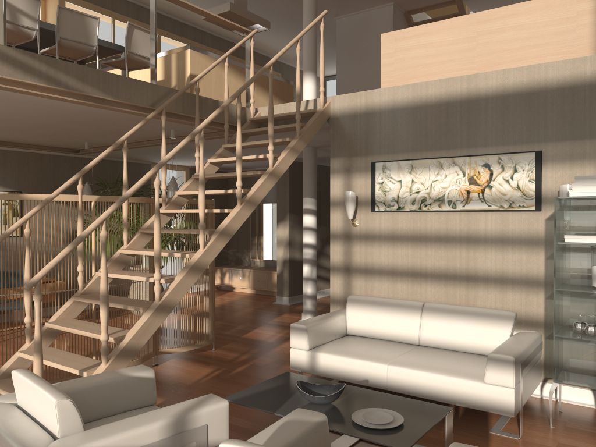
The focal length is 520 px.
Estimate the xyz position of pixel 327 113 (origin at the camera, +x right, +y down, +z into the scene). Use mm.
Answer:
(301, -1129, 5282)

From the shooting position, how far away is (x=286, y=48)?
472 cm

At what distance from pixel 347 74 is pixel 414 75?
179 inches

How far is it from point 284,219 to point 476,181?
14.6 ft

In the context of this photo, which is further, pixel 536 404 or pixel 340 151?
pixel 340 151

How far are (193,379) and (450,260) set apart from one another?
2539mm

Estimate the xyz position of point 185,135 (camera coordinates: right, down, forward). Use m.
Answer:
(-1.41, -1.10, 6.45)

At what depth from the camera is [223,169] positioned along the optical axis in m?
10.5

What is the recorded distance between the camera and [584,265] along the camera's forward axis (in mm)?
3764

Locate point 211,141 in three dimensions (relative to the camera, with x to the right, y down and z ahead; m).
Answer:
(-1.09, -1.03, 6.51)

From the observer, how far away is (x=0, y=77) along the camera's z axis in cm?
372

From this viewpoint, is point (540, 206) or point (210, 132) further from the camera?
point (210, 132)

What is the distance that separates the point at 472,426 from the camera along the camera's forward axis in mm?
3604

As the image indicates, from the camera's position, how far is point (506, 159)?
432cm

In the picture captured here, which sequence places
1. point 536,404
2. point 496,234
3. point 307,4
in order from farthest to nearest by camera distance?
1. point 307,4
2. point 496,234
3. point 536,404

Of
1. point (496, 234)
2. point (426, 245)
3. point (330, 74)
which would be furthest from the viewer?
point (330, 74)

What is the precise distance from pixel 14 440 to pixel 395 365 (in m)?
2.51

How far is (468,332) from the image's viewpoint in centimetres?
405

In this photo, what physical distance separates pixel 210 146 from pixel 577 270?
4.77m

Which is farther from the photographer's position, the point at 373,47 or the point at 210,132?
the point at 373,47

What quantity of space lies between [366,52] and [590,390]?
22.3 ft

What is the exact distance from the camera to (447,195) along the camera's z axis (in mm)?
4612

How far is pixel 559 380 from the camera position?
358cm
